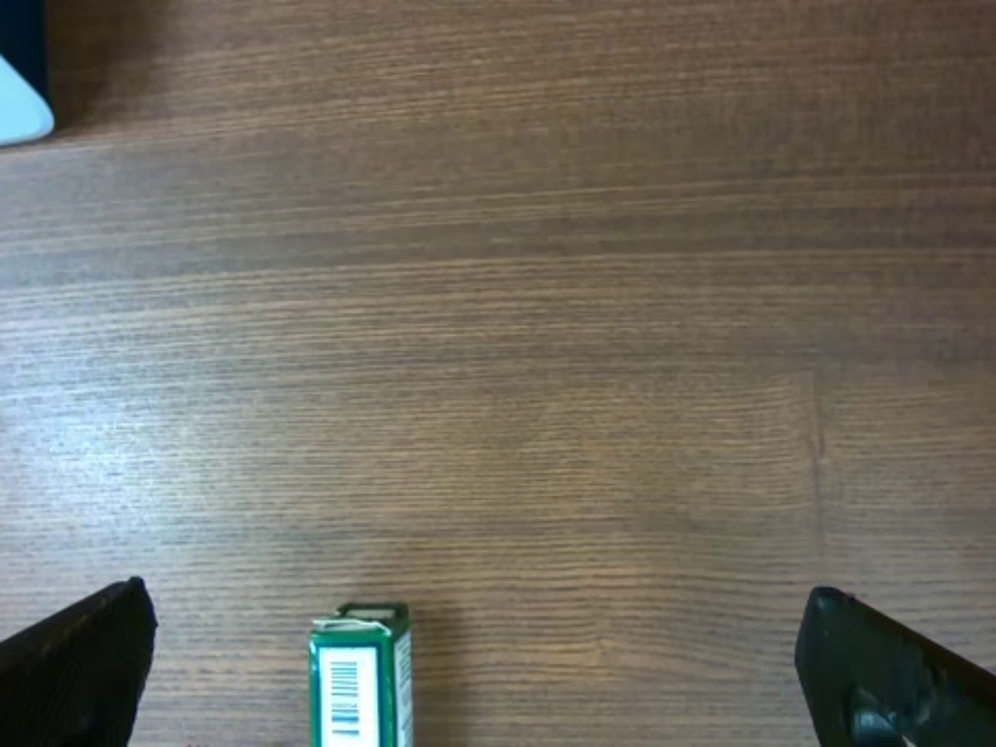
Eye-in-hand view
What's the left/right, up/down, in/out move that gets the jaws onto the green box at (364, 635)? Left: 1.3 inches, down: 3.4 inches and forward: 3.1 inches.
